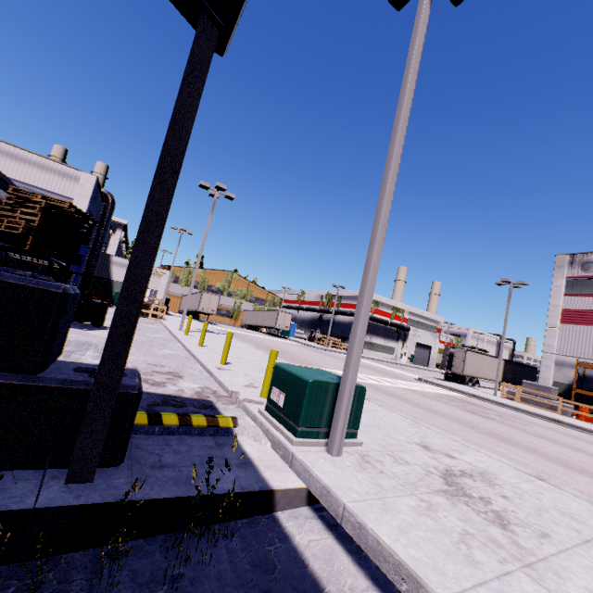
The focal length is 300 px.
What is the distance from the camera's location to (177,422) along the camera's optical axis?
192 inches

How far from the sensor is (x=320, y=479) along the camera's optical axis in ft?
12.8

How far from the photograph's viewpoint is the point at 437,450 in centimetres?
624

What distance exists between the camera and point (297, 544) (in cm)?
337

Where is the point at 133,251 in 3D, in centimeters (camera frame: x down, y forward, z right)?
(-50, 332, -182)

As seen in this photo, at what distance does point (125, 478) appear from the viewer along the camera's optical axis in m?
3.37

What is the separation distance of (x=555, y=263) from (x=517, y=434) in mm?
27011

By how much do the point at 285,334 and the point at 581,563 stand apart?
5089cm

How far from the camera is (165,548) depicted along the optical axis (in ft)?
9.88

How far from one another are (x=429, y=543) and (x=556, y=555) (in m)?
1.65

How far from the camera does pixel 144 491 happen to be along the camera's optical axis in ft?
10.6

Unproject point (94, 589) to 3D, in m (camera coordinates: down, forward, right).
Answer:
(2.47, 2.49, -1.70)

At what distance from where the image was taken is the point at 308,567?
10.1 ft

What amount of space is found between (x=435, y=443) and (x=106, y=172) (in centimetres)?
8149

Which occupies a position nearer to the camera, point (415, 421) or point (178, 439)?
point (178, 439)

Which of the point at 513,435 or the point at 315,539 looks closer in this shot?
the point at 315,539

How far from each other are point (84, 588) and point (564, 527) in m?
5.73

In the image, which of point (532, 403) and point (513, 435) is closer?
point (513, 435)

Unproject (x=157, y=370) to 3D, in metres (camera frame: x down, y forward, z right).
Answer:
(2.05, 8.27, -3.89)

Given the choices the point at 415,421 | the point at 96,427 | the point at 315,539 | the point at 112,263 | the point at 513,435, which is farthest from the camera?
the point at 112,263

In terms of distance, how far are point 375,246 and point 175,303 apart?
53.6m

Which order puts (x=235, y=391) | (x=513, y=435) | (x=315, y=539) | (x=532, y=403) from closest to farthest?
(x=315, y=539) → (x=235, y=391) → (x=513, y=435) → (x=532, y=403)

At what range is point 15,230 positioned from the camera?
10141mm
